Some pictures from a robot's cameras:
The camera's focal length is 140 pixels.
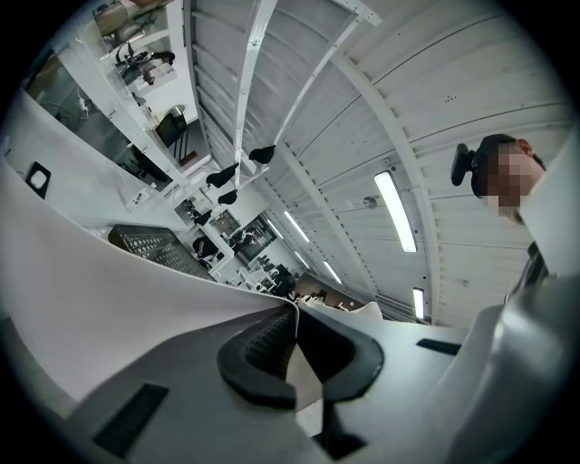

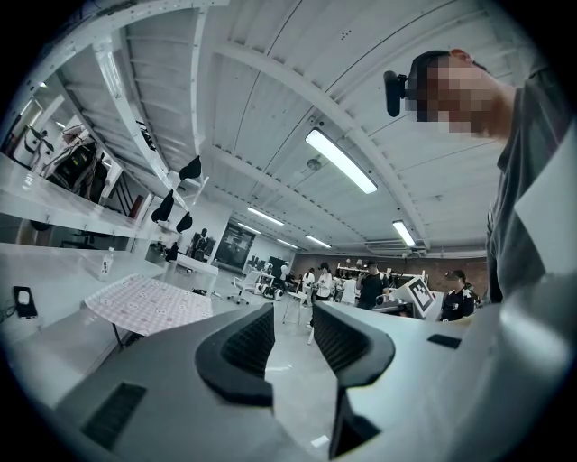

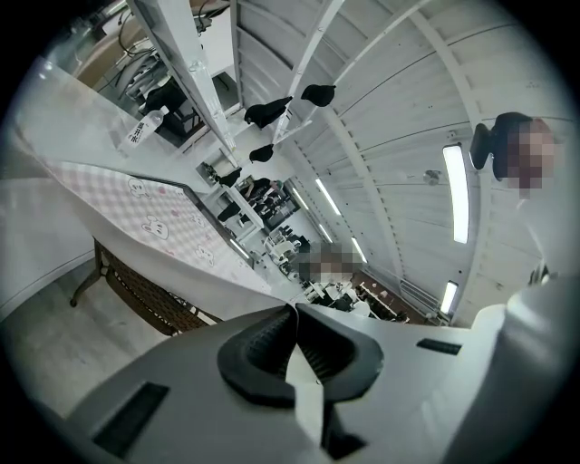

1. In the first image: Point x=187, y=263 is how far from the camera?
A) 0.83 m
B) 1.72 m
A
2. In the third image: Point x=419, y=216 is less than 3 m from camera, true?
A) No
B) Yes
B
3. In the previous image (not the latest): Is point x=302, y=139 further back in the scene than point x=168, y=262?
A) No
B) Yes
B
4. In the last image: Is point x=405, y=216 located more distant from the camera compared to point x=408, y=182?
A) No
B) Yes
B
